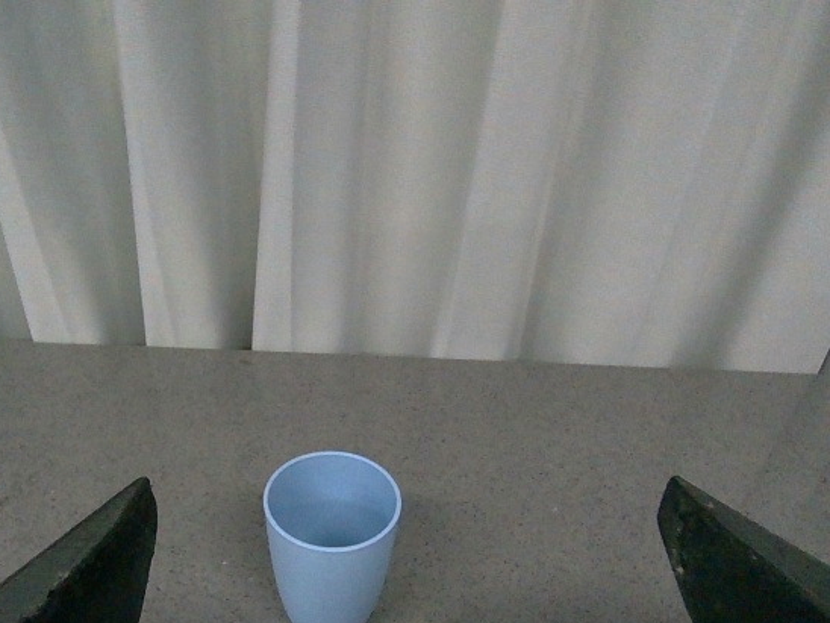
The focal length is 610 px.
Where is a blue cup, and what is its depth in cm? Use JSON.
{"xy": [333, 504], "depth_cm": 39.4}
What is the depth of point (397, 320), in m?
0.678
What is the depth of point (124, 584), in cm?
8.7
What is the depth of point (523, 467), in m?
0.528
